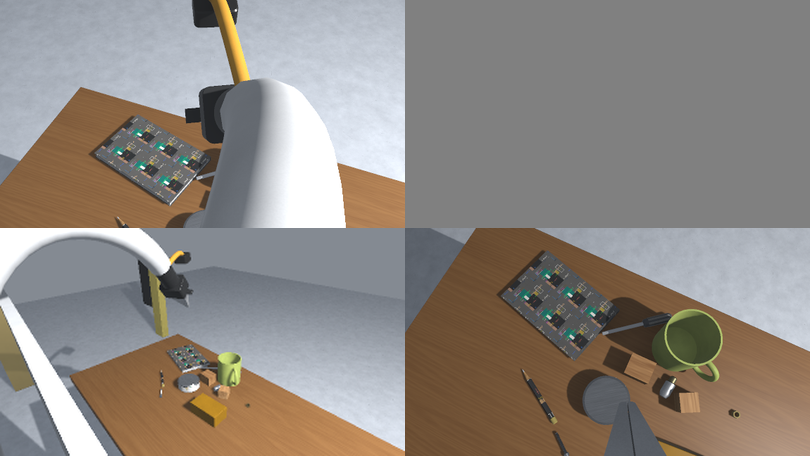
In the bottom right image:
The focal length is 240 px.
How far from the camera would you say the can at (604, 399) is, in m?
~0.424 meters.
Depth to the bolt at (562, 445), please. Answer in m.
~0.434 meters.
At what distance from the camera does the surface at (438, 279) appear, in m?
~1.224 meters.
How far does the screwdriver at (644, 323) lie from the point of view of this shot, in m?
~0.472 meters.
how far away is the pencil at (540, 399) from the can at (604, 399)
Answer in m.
~0.121 meters.
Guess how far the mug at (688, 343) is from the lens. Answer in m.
~0.478 meters.
